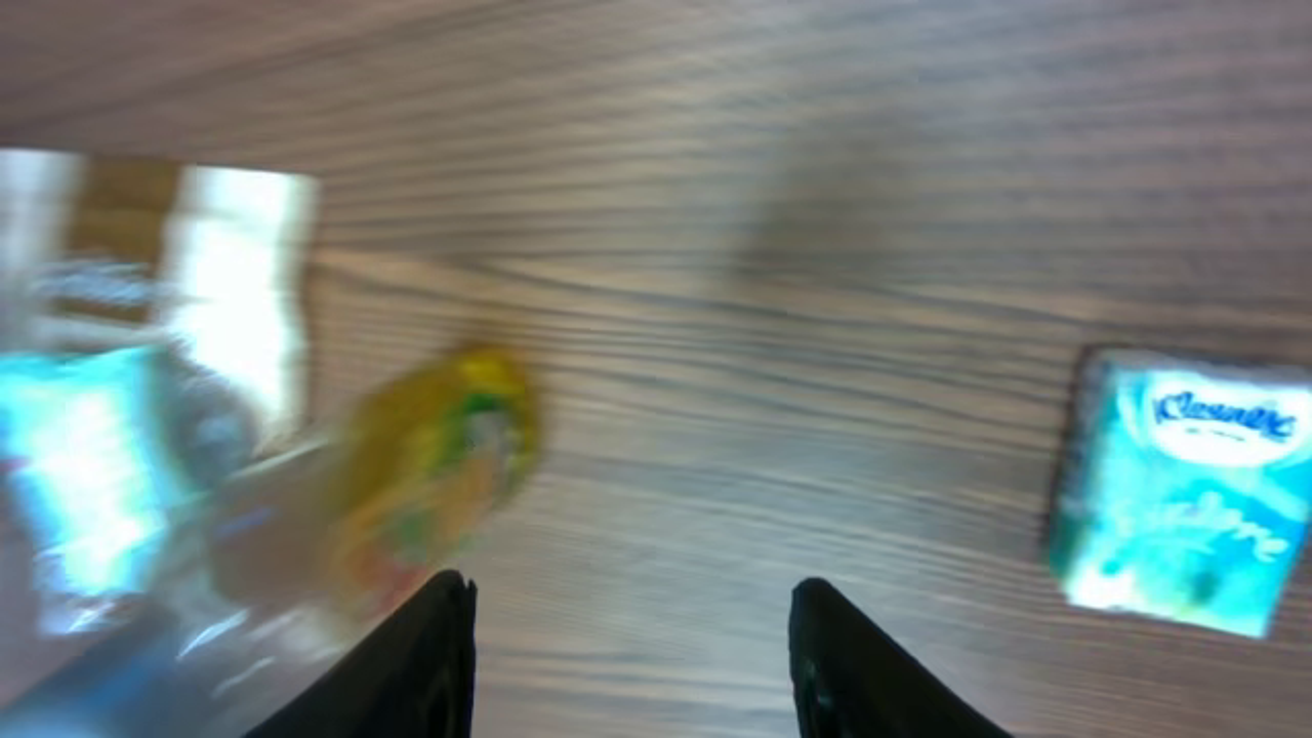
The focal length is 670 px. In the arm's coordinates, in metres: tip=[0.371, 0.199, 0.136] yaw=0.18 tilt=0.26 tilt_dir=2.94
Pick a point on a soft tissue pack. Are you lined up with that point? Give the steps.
Soft tissue pack: pixel (1185, 472)
Where the gripper would land: (752, 335)
Error right in the picture ~ 0.121 m
Error up in the picture ~ -0.021 m
Picture right, in the arm's axes = (cos(yaw), sin(yaw)) = (cos(0.18), sin(0.18)) = (0.984, 0.179)
Picture up, in the arm's axes = (-sin(yaw), cos(yaw)) = (-0.179, 0.984)
Move = error right * picture right + error up * picture up = 0.121 * (0.984, 0.179) + (-0.021) * (-0.179, 0.984) = (0.123, 0.001) m
Target = tip + move = (0.371, 0.199) + (0.123, 0.001) = (0.494, 0.200) m
Length of the move = sqrt(0.123**2 + 0.001**2) = 0.123 m
Lined up (within 0.02 m)? 0.123 >= 0.02, so no
